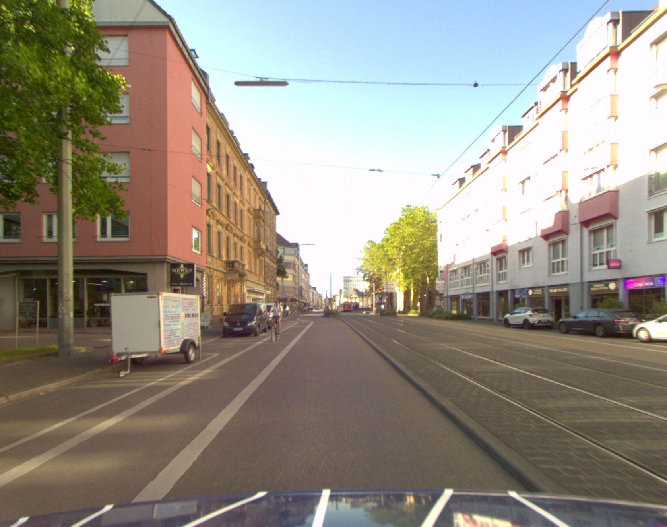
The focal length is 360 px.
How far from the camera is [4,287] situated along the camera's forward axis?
18.9 meters

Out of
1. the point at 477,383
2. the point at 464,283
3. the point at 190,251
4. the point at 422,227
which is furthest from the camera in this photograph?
the point at 422,227

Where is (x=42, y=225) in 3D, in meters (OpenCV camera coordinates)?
(-14.73, -1.83, 18.32)

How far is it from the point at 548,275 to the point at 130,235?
91.3 ft

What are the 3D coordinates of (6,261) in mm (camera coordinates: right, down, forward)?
(-16522, -52, 18061)

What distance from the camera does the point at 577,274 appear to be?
24313 millimetres

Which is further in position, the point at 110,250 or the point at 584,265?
the point at 584,265

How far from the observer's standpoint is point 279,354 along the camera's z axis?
12.4 meters

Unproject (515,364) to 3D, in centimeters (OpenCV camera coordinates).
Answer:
(591, 332, 1162)

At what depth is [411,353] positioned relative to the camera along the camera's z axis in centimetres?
1446

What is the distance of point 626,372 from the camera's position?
1107 centimetres

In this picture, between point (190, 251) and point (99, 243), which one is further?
point (190, 251)

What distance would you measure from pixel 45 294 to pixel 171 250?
1188 cm

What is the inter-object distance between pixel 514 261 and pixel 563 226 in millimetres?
7685

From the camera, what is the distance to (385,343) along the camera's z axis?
18759mm

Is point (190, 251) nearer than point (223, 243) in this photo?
Yes

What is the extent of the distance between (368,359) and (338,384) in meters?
4.58

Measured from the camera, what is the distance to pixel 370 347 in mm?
16567

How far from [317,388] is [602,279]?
2176cm

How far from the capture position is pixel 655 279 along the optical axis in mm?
18515

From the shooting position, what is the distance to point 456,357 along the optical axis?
13.5 metres

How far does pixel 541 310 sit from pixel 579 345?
42.7 ft

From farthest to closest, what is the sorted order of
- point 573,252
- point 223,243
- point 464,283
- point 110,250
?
point 464,283 → point 223,243 → point 573,252 → point 110,250
